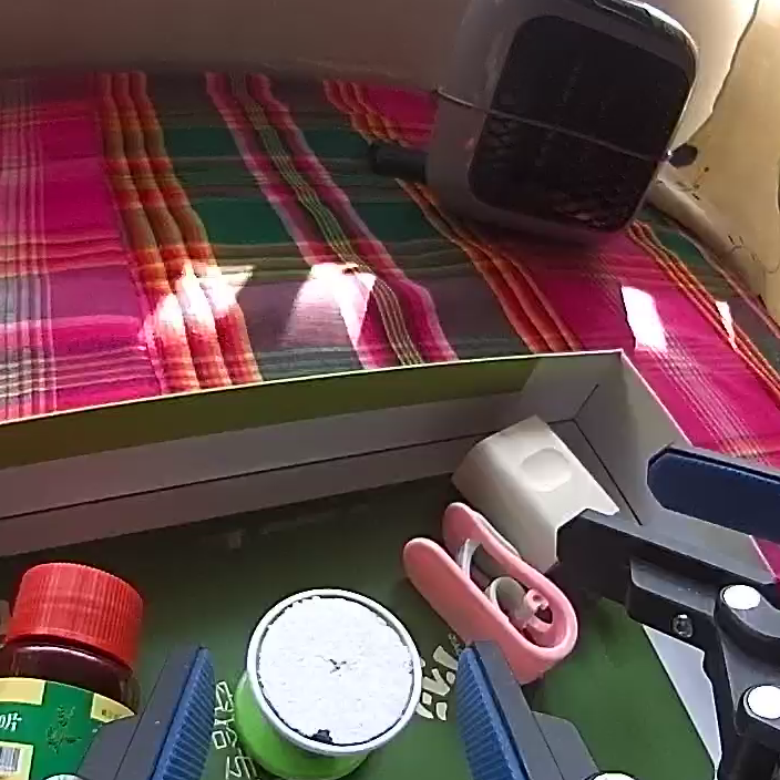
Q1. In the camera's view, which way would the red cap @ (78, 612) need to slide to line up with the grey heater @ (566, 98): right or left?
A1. Right

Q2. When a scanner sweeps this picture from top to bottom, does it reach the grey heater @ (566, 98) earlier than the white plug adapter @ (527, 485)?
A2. Yes

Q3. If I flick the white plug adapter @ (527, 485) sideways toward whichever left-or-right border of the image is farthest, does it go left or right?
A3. Left

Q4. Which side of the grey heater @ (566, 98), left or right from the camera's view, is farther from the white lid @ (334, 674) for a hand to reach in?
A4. Right

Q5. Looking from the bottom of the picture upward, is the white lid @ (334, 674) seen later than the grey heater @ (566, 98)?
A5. No

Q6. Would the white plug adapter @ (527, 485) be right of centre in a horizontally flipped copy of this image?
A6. No

